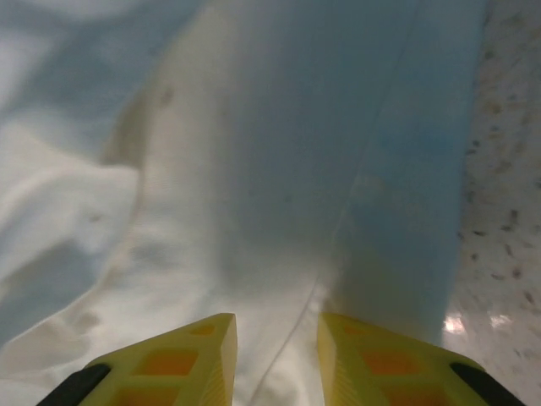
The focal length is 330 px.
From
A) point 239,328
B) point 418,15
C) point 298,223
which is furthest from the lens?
point 239,328

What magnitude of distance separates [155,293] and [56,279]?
4.1 centimetres

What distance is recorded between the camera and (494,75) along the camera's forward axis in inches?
2.70

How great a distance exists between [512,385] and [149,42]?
13.8 centimetres

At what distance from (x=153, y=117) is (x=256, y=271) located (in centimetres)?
5.6

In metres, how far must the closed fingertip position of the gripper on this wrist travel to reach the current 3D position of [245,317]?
0.02

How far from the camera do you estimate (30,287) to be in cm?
12.9

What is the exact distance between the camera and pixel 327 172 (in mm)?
86

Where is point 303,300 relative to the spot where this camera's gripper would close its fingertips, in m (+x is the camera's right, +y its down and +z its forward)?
(0.008, -0.005, 0.010)

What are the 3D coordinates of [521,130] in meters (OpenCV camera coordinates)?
(0.054, -0.016, 0.070)

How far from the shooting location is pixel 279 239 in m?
0.10

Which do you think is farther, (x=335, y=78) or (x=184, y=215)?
(x=184, y=215)

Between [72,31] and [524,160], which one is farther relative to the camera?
[72,31]

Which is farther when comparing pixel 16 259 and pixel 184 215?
pixel 16 259

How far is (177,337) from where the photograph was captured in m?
0.07

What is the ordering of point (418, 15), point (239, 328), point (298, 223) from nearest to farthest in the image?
point (418, 15)
point (298, 223)
point (239, 328)

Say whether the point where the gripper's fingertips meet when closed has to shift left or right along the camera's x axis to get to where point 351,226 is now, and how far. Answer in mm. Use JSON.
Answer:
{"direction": "right", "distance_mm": 20}

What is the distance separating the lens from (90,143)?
0.10m

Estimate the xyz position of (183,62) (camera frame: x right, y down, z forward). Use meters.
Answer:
(-0.023, -0.038, 0.088)

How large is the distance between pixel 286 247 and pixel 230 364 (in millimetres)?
35

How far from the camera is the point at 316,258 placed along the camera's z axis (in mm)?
96

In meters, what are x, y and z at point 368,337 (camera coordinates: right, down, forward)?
(0.022, 0.029, 0.074)

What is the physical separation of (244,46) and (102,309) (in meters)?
0.10

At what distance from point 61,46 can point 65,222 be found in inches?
2.24

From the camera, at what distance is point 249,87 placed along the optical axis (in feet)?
0.28

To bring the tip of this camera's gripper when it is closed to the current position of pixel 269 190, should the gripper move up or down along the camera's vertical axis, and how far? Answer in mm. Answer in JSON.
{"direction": "up", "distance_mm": 39}

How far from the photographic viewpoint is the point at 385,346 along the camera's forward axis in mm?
71
